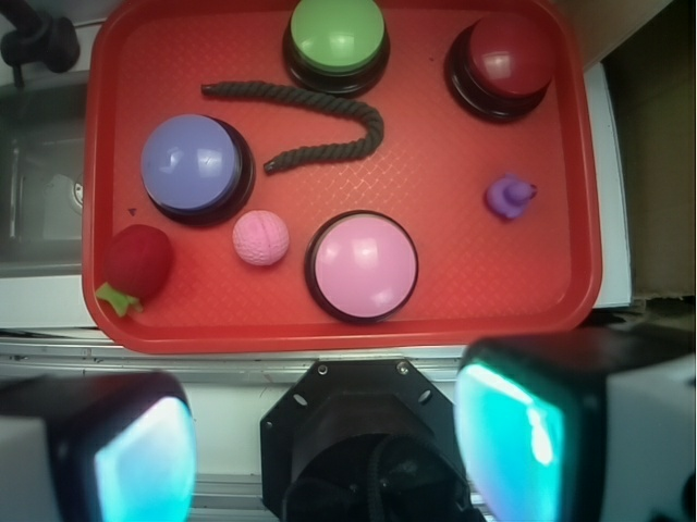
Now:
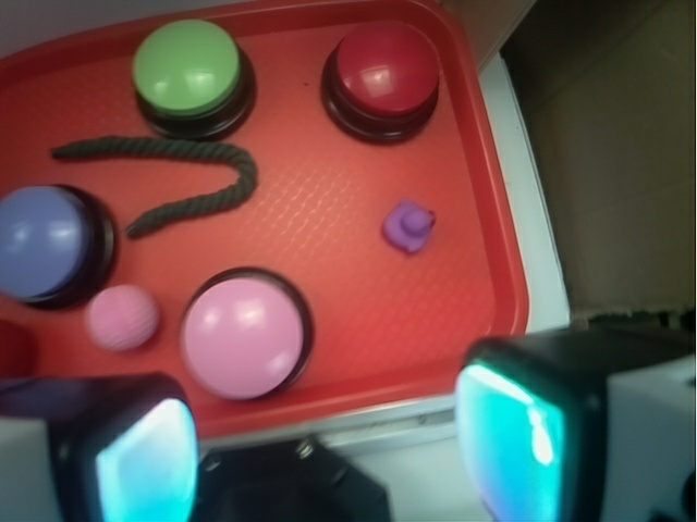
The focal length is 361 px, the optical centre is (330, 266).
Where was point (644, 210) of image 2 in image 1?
out of view
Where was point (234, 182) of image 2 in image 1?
[364, 136]
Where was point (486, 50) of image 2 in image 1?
[593, 55]
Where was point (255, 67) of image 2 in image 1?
[390, 38]
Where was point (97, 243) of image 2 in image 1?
[243, 172]
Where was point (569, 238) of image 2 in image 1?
[639, 229]
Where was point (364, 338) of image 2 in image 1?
[456, 288]
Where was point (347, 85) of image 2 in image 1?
[475, 63]
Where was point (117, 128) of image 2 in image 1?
[262, 75]
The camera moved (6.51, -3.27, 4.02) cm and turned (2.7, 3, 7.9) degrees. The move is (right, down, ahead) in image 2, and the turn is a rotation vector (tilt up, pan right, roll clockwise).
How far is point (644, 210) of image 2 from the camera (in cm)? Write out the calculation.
Match in image 1: out of view, so can't triangulate
Depth ≈ 21.5 cm
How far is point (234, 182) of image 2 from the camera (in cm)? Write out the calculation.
Match in image 1: (364, 136)
Lens distortion: small
With the camera's turn undone = (364, 136) rotated by (-2.7, -3, -7.9) degrees = (328, 153)
Shift in x = 328 − 234 = 94 px
Pixels from centre = 328 − 330 = -2 px
Depth = (focal length × move right − pixels from centre × move ahead) / shift = (361 × 6.51 − (-2) × 4.02) / 94 = (2350.11 − (-8.04)) / 94 = 2358.15 / 94 = 25.1 cm
